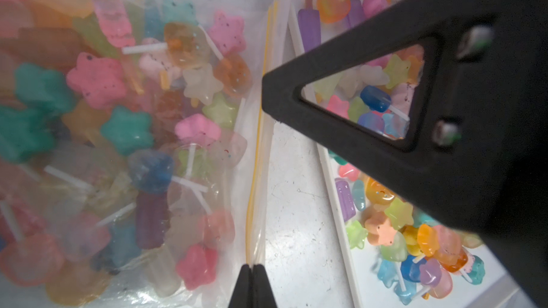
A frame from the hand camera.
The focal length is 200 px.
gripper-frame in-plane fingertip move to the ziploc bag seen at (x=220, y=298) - 2.2 cm left; 4.4 cm down
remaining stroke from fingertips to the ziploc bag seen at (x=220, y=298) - 1.6 cm
